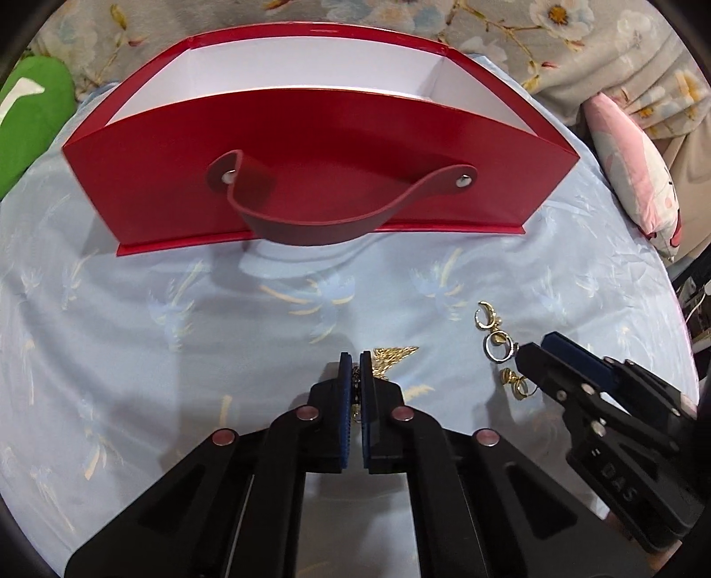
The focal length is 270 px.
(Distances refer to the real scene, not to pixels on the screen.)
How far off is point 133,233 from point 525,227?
31.2cm

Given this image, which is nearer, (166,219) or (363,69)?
(166,219)

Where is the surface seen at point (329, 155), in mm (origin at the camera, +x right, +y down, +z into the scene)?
(-13, -64, 121)

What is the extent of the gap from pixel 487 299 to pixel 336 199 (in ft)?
0.38

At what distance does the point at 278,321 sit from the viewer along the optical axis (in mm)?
137

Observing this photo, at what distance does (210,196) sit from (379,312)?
0.11 meters

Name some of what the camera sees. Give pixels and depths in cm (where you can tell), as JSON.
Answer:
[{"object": "strap handle", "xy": [311, 222]}, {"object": "gold chain necklace", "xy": [396, 356]}, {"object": "red box", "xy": [320, 160], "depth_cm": 12.2}]

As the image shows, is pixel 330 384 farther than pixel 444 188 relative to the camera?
No

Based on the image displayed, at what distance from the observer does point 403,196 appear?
0.12 meters

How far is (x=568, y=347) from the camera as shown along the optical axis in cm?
12.4

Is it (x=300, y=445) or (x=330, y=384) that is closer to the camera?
(x=300, y=445)

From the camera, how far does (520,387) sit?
0.14 metres

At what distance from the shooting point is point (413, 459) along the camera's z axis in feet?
0.21

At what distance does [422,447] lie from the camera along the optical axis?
2.50 inches

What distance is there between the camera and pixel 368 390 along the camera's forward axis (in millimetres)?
96

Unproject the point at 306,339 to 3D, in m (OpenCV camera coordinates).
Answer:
(-0.025, 0.025, 0.136)

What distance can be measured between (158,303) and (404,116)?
16.3 centimetres

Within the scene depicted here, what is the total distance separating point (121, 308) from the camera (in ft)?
0.40
